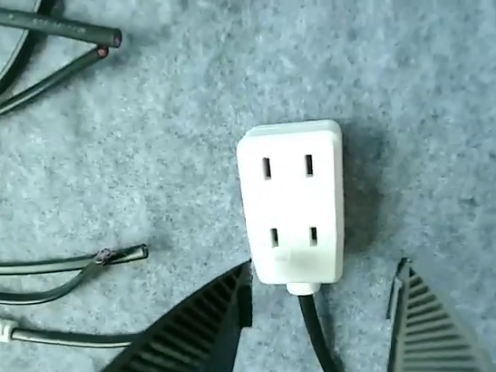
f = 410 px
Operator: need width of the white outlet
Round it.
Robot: 3 cm.
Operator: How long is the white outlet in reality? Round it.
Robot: 6 cm.
